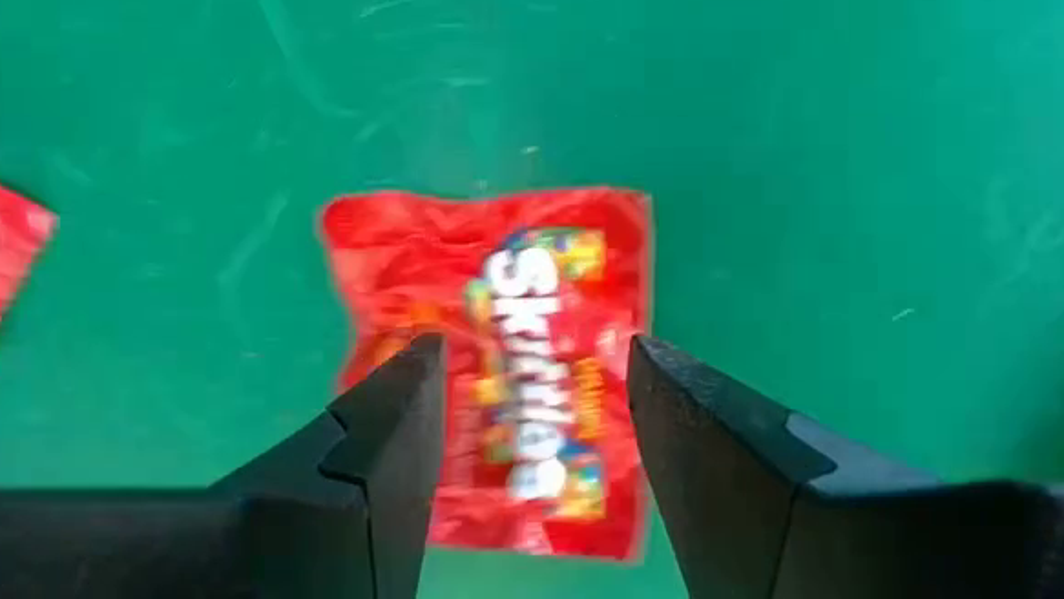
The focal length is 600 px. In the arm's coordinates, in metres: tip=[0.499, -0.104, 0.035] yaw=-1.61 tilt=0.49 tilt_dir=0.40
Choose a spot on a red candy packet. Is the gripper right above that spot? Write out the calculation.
Red candy packet: at (517, 273)
Where the gripper would land: (564, 360)
Error right in the image: about -0.010 m
Error up in the image: about 0.020 m
Image right, in the arm's axes = (cos(yaw), sin(yaw)) = (cos(-1.61), sin(-1.61)) = (-0.039, -0.999)
Image up, in the arm's axes = (-sin(yaw), cos(yaw)) = (0.999, -0.039)
Move = error right * image right + error up * image up = -0.010 * (-0.039, -0.999) + 0.020 * (0.999, -0.039) = (0.020, 0.009) m
New position = tip + move = (0.499, -0.104) + (0.020, 0.009) = (0.519, -0.095) m
Distance to move = sqrt(0.020^2 + 0.009^2) = 0.022 m
Lined up (within 0.02 m)? 0.022 >= 0.02, so no
